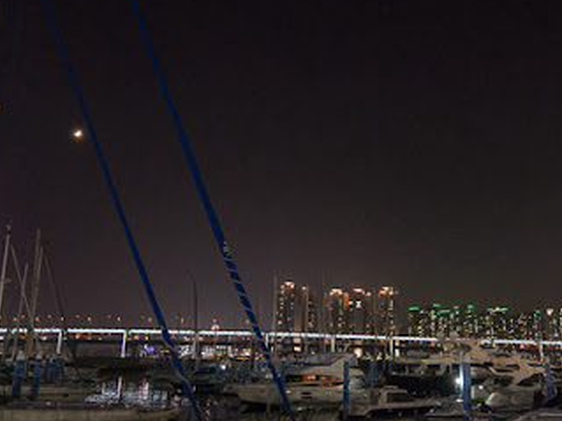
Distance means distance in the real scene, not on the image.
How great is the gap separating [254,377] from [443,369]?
19234 mm

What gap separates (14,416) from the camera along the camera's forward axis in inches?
616

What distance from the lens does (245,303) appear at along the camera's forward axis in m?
11.0

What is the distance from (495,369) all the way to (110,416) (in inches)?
1394

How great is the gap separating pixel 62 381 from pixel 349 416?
89.2 feet

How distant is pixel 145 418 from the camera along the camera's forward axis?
17105mm

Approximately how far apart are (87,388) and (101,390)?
17195mm

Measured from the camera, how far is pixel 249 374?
47.4 m

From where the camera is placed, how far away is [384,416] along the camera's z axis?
92.7ft

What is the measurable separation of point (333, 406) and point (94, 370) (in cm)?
5114

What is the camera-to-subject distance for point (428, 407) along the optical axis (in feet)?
102

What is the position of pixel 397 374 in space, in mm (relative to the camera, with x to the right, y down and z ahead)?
(13332, 18727, 54303)

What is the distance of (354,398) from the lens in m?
29.7

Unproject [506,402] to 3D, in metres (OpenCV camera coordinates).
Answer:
(15.08, 12.85, 30.72)

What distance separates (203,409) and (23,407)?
940 inches

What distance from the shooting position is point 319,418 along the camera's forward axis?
98.2 feet

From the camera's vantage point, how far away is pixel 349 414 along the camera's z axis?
27194mm

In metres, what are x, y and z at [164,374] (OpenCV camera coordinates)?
(-15.54, 22.85, 70.09)
